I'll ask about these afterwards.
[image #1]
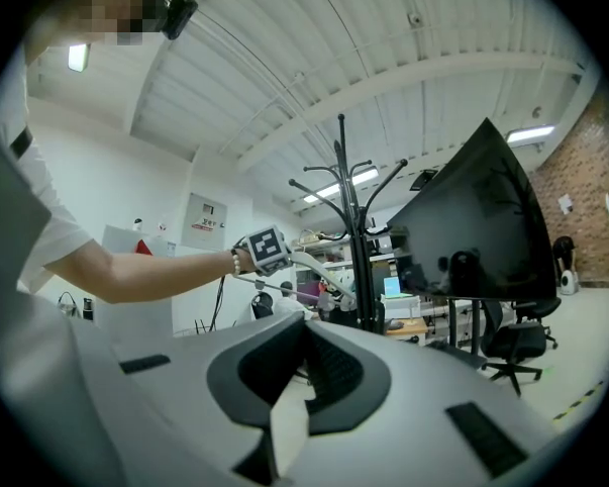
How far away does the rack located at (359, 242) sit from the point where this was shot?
Around 0.43 meters.
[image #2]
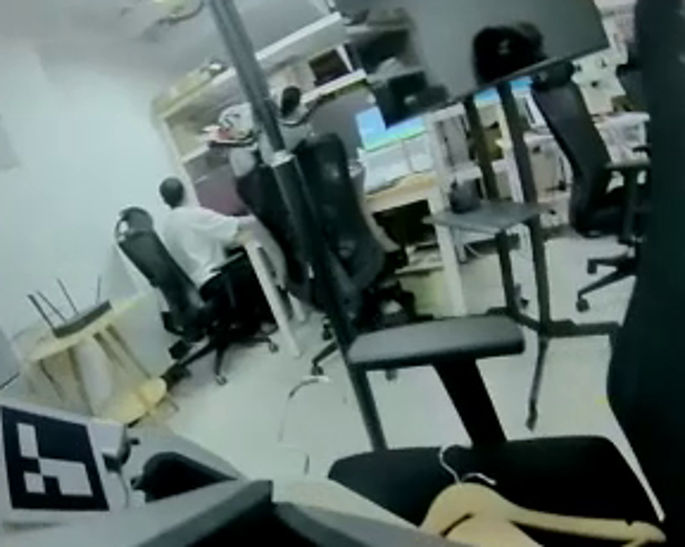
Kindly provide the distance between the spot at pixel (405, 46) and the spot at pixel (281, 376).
Around 1.58 meters.
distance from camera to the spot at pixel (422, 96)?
Around 1.29 meters.
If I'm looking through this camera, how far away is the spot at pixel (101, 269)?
Around 1.77 meters.
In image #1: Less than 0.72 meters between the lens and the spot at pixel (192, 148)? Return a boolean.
False
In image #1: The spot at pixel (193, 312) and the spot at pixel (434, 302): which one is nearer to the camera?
The spot at pixel (193, 312).
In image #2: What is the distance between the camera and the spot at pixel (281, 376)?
Around 1.81 meters.
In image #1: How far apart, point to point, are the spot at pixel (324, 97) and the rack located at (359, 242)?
Around 1.69 meters.
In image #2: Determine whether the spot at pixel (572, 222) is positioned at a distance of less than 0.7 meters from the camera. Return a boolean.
False
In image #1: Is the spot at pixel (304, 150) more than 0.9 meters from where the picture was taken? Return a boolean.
True
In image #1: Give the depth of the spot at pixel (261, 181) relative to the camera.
Around 2.49 meters.
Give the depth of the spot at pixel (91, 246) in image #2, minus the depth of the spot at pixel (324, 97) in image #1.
0.53 meters.
